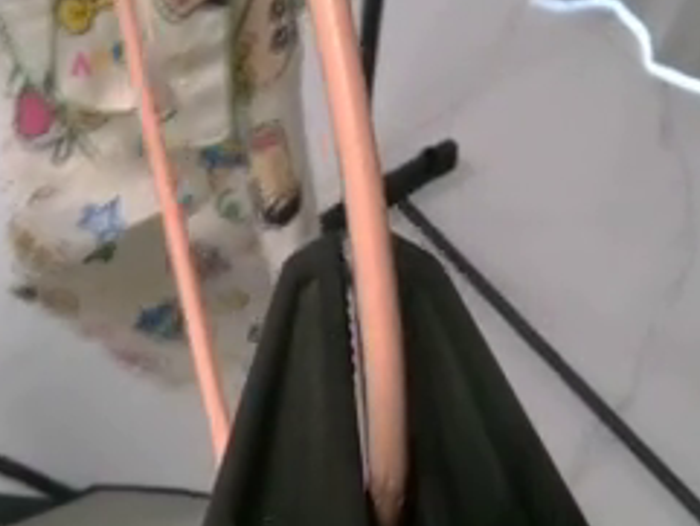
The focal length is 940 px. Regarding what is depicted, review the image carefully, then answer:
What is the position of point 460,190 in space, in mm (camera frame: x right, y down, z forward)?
(166, -111, 1470)

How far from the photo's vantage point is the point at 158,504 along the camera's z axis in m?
0.894

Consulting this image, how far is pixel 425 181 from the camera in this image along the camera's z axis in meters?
1.467

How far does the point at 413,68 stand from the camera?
62.88 inches

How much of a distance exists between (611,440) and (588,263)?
280 millimetres

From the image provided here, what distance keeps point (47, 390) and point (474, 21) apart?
0.957 meters

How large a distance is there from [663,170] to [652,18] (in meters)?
0.272

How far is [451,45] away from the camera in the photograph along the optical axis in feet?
5.342

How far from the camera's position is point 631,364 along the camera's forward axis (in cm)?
133.0

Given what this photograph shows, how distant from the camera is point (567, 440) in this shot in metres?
1.252

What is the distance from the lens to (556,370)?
1.308 m

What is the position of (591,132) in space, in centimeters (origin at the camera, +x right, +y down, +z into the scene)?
(38.2, -20.9, 154.4)

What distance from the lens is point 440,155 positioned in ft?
4.789

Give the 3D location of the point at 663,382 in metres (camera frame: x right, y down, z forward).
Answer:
(0.426, 0.164, 1.317)

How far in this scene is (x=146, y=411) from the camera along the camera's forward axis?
122.9cm
